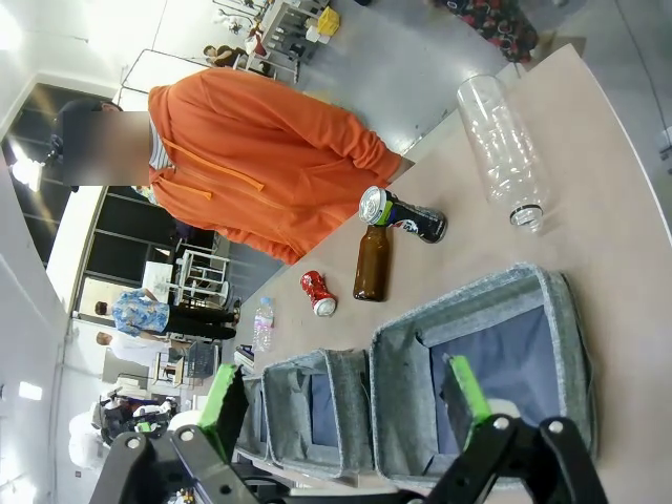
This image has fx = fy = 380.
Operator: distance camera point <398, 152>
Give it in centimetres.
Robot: 237.5 cm from the camera.
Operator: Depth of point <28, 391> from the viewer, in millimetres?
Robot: Maybe 3532 mm.
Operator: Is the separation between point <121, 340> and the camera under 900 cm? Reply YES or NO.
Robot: YES
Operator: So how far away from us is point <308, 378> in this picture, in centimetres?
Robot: Close to 82.5 cm.
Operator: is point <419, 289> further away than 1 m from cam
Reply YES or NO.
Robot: NO
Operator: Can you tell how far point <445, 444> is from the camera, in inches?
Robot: 18.2 in from the camera.
